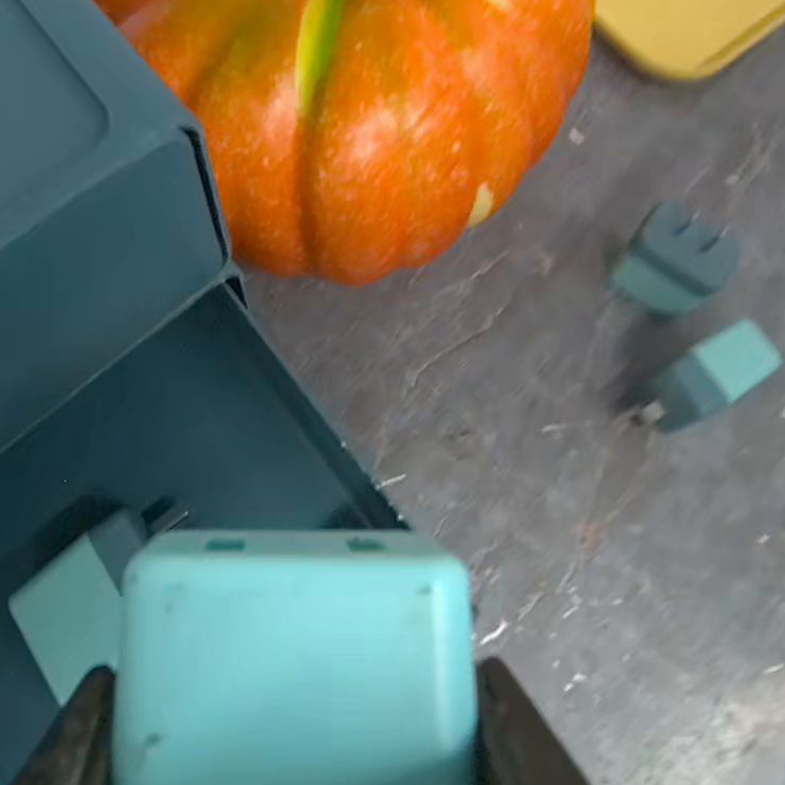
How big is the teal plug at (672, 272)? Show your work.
Real size ≈ 4.7 cm
Endpoints: (649, 310), (703, 223)
Size in the image = √((703 − 649)² + (310 − 223)²) = 102 px
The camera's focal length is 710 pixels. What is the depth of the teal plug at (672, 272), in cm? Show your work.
Distance = focal length × real size / size in the image = 710 × 4.7 / 102 = 32.7 cm
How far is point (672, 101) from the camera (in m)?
0.396
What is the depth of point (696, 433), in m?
0.335
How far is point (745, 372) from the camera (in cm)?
30.3
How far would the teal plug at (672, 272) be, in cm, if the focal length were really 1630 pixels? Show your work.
Distance = focal length × real size / size in the image = 1630 × 4.7 / 102 = 75.1 cm
